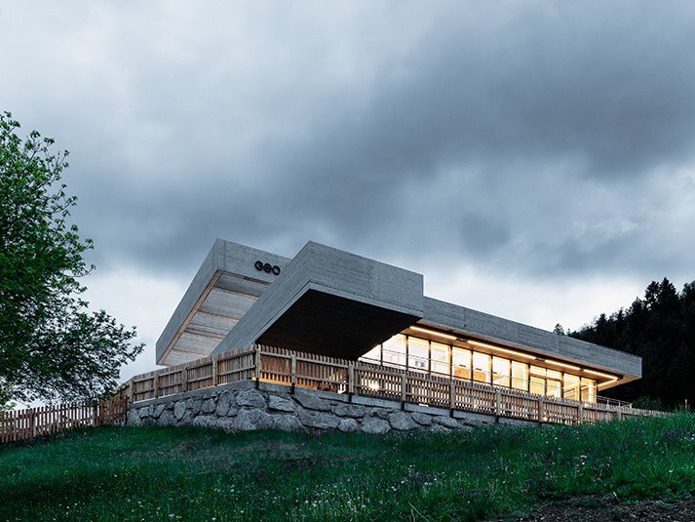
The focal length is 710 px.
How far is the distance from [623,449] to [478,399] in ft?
44.3

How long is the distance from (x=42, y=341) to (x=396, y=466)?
8.56 metres

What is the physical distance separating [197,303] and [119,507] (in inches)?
871

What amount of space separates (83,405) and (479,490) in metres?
20.1

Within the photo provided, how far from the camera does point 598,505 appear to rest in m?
8.73

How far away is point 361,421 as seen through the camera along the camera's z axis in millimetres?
22075

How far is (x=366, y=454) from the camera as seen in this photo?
1529cm

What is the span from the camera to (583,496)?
30.3 ft

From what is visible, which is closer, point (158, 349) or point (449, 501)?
point (449, 501)

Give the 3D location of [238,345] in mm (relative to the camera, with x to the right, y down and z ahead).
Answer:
(-4198, 3265, 27334)

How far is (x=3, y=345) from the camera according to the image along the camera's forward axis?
14.1 meters

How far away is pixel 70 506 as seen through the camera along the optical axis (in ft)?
38.4

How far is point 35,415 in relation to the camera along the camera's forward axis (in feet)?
84.4

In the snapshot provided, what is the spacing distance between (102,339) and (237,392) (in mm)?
5131

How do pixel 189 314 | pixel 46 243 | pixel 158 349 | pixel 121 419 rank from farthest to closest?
pixel 158 349 > pixel 189 314 > pixel 121 419 > pixel 46 243

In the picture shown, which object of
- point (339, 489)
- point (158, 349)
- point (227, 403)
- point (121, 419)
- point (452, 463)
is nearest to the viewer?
point (339, 489)

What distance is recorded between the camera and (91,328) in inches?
654

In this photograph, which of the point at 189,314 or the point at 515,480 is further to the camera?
the point at 189,314

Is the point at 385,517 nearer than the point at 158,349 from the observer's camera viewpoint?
Yes

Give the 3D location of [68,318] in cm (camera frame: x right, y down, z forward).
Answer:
(-649, 134, 1656)

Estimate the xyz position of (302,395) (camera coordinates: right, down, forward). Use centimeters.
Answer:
(-134, 401, 2118)

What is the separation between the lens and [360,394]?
2234 cm

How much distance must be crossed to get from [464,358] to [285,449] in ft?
56.2
